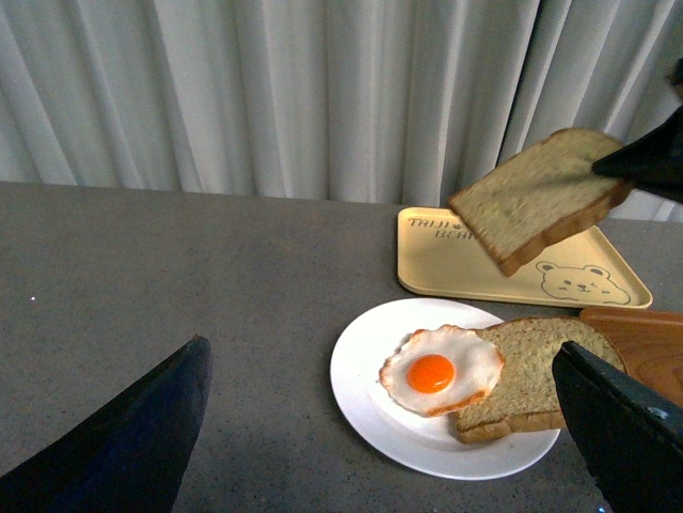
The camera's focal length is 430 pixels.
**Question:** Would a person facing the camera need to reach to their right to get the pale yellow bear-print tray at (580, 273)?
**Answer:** no

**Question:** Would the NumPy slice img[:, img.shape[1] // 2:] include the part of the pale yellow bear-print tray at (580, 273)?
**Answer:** yes

